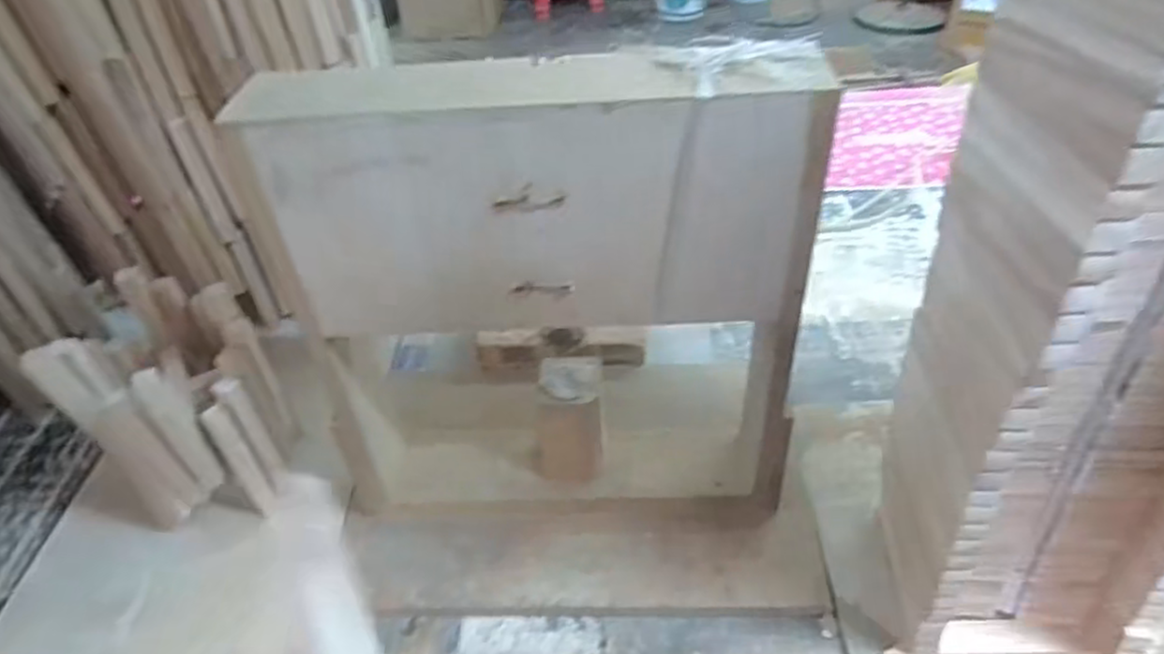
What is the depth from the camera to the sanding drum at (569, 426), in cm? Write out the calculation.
Edges: (570, 356), (569, 482)
True size parallel to the image plane ~ 12.4 cm
Apparent size = sqrt((570 - 569)**2 + (482 - 356)**2) = 126 px
Focal length ~ 700 px
Depth = focal length * true size / apparent size = 700 * 12.4 / 126 = 68.9 cm
